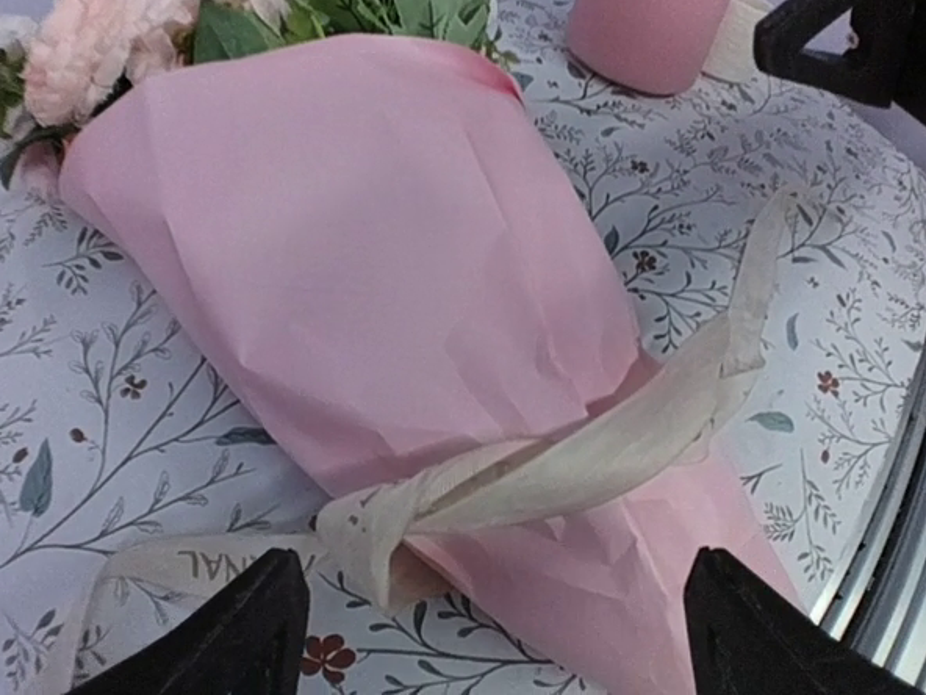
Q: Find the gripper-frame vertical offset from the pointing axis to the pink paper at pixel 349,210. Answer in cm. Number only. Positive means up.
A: 4.5
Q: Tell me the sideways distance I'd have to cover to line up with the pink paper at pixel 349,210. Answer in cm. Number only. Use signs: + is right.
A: -4.9
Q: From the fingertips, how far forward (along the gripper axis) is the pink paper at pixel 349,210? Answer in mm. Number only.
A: 105
